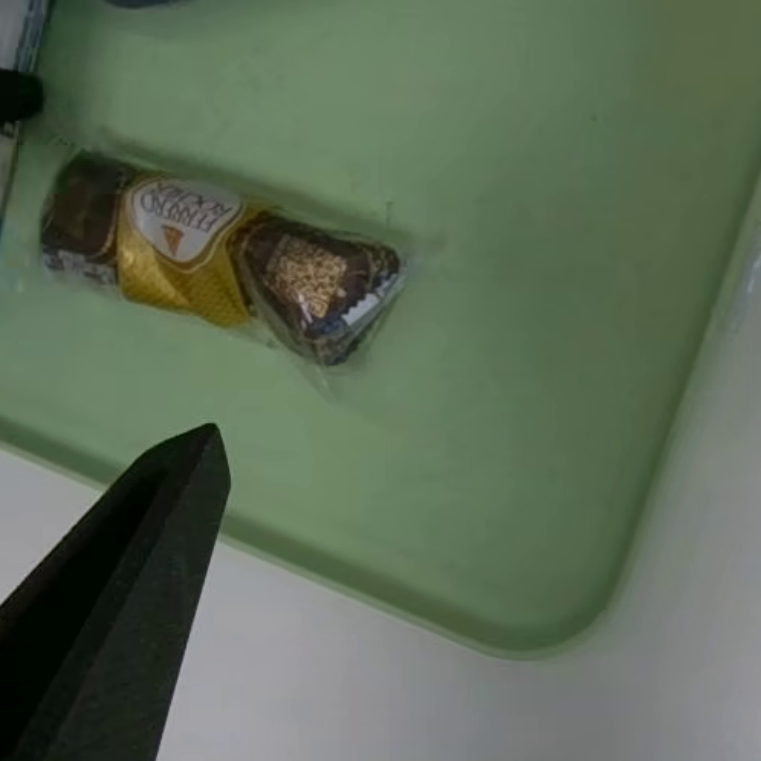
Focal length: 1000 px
[request] Which direction of camera yaw, left or right, would bring the snack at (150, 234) closer to the middle of the image?
[reply] Left.
[request] Someone sees this photo directly on a screen. Which half, left or right, should they look at to find the part of the green tray at (517, 100)?
[reply] Right.
